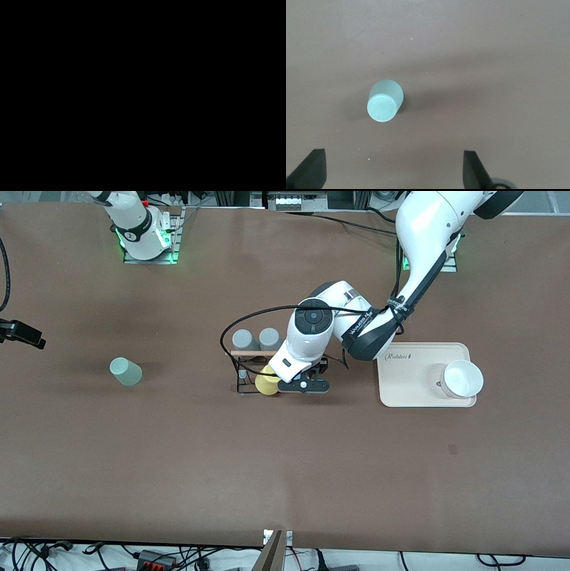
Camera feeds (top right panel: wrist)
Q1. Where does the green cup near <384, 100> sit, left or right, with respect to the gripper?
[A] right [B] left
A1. B

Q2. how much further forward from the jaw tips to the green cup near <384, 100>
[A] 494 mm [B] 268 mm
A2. B

